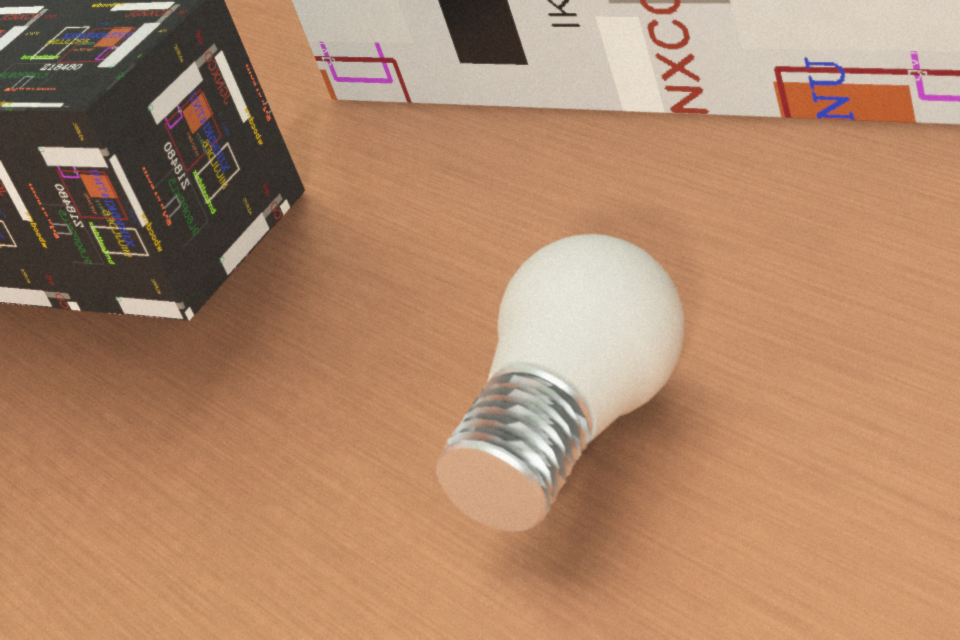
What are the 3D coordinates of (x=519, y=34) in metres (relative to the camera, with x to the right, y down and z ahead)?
(0.011, -0.083, 0.518)

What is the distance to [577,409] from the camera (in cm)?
37.5

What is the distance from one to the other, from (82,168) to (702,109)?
0.561 ft

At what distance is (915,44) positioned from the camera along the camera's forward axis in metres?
0.45

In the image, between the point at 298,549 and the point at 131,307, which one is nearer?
the point at 298,549

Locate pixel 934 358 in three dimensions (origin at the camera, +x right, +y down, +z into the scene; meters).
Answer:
(0.100, 0.008, 0.392)

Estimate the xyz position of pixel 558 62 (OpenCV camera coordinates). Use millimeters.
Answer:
(23, -75, 518)

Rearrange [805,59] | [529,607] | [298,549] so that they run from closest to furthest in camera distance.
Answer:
[529,607] → [298,549] → [805,59]

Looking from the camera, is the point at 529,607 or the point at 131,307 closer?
the point at 529,607

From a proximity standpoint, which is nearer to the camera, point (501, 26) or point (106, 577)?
point (106, 577)

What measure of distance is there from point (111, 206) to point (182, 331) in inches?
1.60

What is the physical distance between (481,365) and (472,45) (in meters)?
0.13

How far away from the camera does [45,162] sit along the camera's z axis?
18.90 inches

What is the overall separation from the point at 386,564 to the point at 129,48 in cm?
17.1

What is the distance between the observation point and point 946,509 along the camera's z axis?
13.98 inches

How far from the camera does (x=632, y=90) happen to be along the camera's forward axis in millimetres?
510

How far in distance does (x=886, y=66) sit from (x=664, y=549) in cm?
15.9

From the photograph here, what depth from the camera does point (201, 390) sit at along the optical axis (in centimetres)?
46.8

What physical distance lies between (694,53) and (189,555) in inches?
7.66

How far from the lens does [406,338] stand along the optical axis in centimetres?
45.9

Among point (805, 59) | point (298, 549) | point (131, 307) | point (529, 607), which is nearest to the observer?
point (529, 607)

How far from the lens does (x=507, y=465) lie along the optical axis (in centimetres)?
36.0

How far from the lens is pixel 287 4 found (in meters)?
0.65
